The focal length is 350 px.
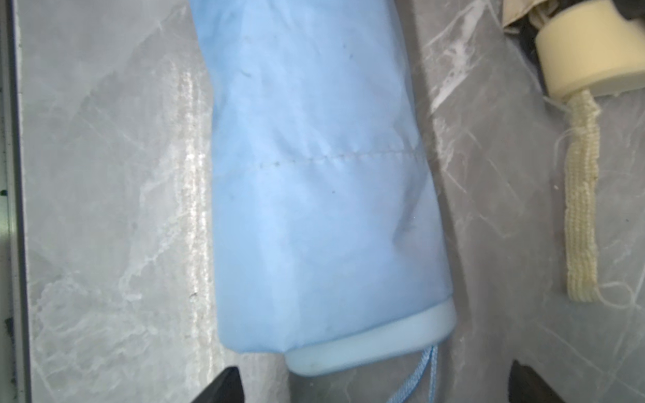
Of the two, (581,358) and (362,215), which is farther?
(581,358)

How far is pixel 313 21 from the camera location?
9.6 centimetres

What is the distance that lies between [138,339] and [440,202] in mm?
118

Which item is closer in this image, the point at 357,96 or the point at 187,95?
the point at 357,96

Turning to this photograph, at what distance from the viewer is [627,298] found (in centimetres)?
12.2

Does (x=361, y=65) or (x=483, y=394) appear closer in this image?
(x=361, y=65)

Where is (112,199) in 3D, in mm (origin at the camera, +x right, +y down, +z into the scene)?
(-73, -1, 140)

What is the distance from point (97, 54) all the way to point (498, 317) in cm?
17.7

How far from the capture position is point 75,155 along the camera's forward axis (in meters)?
0.142

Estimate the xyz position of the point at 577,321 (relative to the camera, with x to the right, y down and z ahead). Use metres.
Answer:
(0.101, 0.044, 0.123)

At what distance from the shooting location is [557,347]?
12.4 centimetres

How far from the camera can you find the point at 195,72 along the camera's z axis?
0.140 m

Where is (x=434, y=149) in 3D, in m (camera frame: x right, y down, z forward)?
(0.045, -0.019, 0.131)

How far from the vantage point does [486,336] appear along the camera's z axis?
0.414ft

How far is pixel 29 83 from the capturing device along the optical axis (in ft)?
0.474

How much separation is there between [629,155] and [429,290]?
0.108 m

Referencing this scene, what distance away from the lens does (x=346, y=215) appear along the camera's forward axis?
92mm

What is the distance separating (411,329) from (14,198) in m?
0.145

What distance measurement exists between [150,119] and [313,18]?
7.6 centimetres

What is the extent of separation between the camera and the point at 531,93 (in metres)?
0.129

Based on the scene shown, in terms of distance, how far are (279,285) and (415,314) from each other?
0.039 meters
